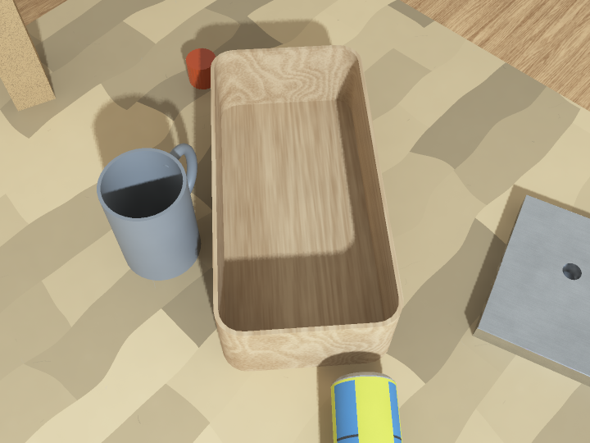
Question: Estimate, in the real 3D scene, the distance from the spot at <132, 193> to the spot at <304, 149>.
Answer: around 7 inches

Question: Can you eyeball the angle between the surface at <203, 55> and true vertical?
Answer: around 90°

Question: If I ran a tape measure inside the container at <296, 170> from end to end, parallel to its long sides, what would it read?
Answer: around 12 inches

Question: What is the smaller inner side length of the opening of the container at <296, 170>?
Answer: around 6 inches

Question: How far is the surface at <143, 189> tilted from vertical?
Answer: around 0°

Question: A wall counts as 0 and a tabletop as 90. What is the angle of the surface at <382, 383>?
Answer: around 62°

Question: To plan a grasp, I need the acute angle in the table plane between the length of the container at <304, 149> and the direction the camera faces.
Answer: around 5°

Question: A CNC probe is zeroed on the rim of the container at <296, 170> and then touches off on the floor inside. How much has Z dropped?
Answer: around 3 inches

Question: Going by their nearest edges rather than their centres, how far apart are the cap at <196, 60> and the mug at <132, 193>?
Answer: around 5 inches

